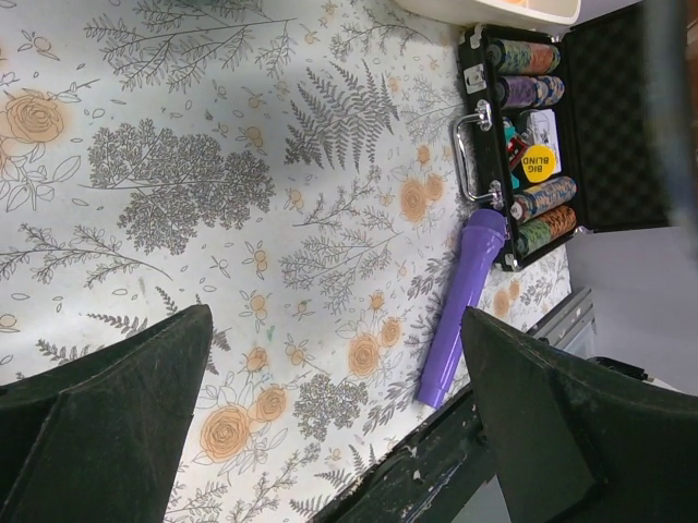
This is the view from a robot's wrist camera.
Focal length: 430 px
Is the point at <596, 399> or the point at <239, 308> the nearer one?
point at <596, 399>
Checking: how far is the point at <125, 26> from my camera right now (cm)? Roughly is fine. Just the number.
27
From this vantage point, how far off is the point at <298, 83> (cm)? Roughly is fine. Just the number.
36
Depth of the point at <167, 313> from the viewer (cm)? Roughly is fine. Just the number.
29
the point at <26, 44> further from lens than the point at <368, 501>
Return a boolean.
false
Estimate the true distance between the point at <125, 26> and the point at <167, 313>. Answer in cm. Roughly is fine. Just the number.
19
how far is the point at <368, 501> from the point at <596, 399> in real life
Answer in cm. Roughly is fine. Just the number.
40
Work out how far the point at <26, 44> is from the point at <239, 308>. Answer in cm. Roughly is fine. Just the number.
21
